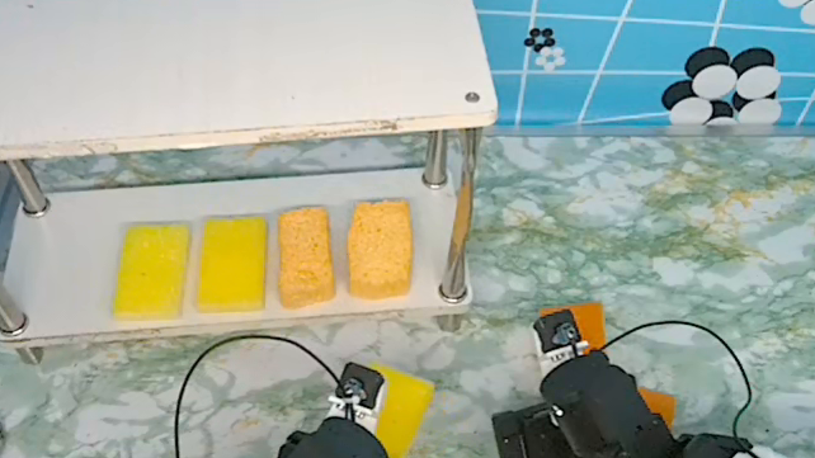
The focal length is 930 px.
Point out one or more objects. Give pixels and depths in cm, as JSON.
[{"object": "yellow sponge", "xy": [231, 249], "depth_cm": 101.7}]
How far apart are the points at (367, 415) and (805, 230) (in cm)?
65.4
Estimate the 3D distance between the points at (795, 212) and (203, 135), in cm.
76.4
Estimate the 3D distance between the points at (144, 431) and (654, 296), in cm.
58.1
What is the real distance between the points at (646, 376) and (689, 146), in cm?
35.6
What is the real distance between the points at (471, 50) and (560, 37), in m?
0.388
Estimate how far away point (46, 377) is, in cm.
102.3
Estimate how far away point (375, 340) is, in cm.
103.1
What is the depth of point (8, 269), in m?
1.014
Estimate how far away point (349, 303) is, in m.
0.989
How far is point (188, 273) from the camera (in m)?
1.009
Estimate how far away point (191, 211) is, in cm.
106.1
